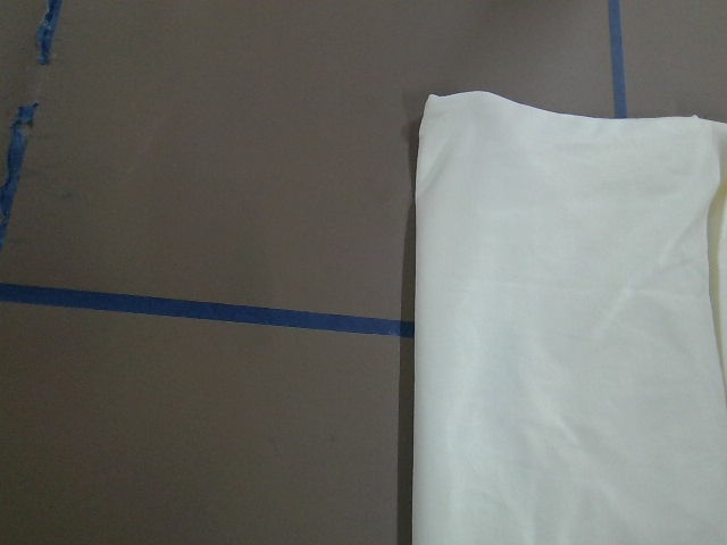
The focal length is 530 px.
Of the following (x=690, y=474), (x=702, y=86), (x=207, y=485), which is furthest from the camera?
(x=702, y=86)

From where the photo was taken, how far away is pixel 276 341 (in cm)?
31.0

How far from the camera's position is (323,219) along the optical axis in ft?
1.089

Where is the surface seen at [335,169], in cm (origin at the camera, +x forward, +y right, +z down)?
(34.1, -1.8, -6.8)

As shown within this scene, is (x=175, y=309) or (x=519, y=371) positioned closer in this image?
(x=175, y=309)

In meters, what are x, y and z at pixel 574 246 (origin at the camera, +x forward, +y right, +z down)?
(0.352, 0.140, -0.019)

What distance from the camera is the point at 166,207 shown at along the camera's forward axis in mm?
317

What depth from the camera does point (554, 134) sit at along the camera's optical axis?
0.363 m

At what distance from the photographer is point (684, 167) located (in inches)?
15.09

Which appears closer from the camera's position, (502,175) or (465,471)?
(465,471)

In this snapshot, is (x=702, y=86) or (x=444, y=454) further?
(x=702, y=86)

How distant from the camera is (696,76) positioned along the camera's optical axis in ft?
1.367

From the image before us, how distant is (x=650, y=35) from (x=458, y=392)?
0.328 metres

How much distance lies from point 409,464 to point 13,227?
265 mm

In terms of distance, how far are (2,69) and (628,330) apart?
427mm

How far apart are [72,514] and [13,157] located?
0.205 metres

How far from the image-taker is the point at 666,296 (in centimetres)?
35.6

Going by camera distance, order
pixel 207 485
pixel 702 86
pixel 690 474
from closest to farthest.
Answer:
pixel 207 485 < pixel 690 474 < pixel 702 86

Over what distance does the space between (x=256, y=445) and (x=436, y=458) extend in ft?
0.336

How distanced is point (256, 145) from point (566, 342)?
9.20 inches

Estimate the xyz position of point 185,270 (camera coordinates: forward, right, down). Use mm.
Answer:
(311, -105, -3)

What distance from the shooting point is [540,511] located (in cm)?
31.0

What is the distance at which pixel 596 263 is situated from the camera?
1.155 ft
